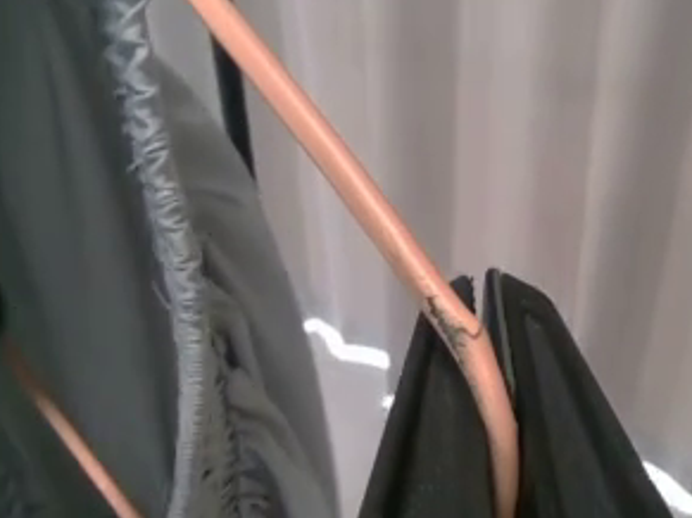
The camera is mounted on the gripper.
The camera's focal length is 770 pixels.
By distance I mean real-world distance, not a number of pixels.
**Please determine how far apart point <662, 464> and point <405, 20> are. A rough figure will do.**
0.91 metres

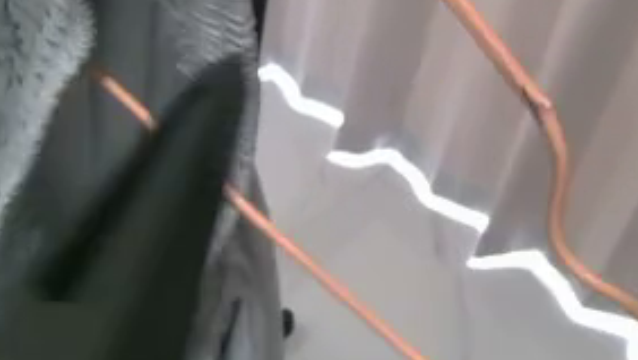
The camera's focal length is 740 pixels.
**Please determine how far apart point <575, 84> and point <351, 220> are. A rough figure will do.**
0.57 metres

